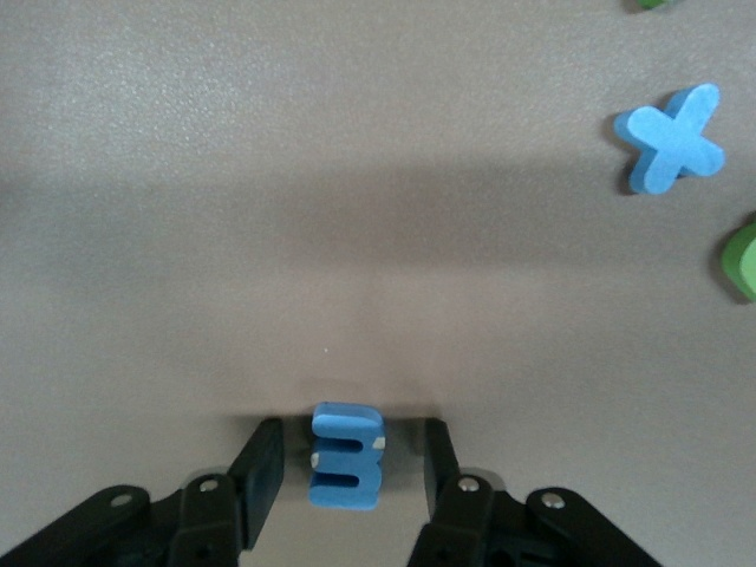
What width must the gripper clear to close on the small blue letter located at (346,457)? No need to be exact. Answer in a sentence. It measures about 2 cm.
